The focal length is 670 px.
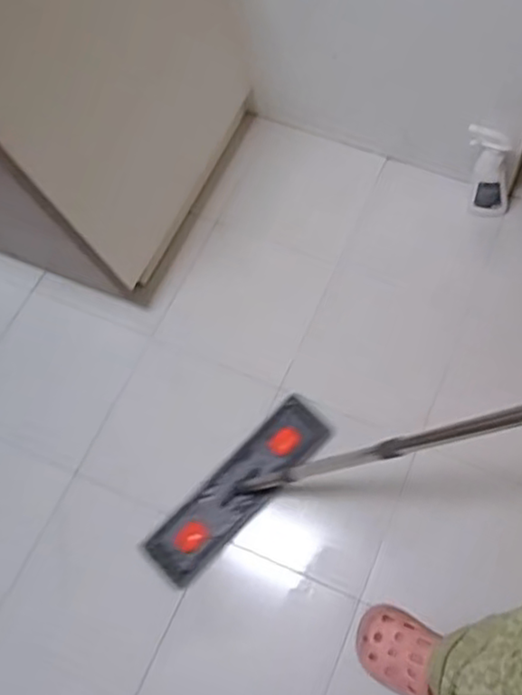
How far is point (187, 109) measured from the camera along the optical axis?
53.82 inches

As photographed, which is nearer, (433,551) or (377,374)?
(433,551)

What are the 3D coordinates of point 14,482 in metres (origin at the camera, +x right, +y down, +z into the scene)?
(-0.478, 0.261, 1.467)

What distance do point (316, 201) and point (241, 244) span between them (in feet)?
0.662

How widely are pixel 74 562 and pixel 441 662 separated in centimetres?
68.7

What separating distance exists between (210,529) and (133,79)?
875 mm

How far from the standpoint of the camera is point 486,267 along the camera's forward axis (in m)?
1.450

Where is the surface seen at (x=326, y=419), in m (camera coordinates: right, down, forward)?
(0.142, 0.140, 1.353)

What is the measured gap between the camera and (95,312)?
153.7 centimetres

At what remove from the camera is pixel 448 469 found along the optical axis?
1.274 m

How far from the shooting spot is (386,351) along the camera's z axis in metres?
1.423

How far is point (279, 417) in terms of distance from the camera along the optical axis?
1.352 meters

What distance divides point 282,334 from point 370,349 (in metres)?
0.197

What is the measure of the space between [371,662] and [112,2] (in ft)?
4.039

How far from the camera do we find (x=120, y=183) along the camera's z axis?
1.413m

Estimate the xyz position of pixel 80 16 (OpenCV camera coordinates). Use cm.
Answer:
(-30.3, -58.3, 118.5)

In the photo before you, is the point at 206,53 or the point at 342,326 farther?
the point at 342,326

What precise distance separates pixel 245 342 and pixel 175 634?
0.585 m

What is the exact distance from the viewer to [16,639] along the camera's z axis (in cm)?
134.3

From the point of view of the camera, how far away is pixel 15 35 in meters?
1.179
